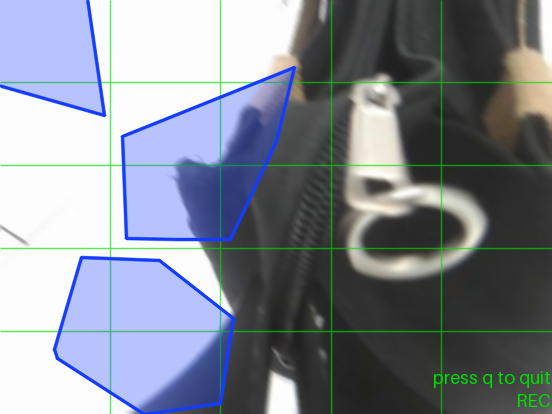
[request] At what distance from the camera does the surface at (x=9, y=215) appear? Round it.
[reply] It's 32 cm away.
